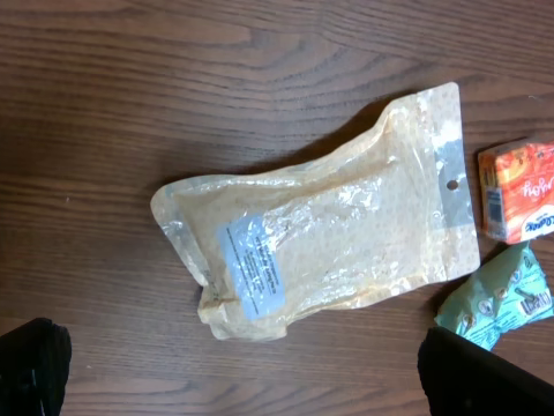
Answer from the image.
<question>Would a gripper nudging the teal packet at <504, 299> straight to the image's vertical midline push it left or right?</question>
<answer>Left.</answer>
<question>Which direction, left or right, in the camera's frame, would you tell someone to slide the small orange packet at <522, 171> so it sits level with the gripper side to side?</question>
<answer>Left.</answer>
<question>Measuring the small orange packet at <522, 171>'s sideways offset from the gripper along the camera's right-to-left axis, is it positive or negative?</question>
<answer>Negative.</answer>
